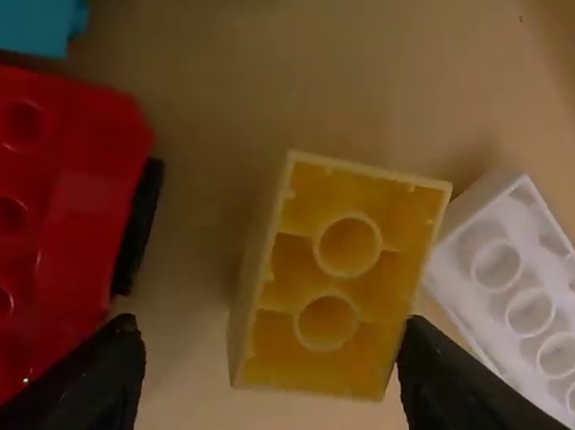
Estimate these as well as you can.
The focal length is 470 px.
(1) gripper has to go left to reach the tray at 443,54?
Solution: No
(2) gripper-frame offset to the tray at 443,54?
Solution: Using the gripper's own axes, the move from the fingertips to the tray at 443,54 is 3.9 cm to the right, 5.1 cm up and 3.4 cm forward.
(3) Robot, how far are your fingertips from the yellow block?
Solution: The Euclidean distance from the gripper fingertips to the yellow block is 1 inch.
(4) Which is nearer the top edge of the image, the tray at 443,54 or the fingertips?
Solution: The tray at 443,54 is nearer the top of the image than the fingertips.
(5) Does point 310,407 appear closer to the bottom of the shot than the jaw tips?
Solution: Yes.
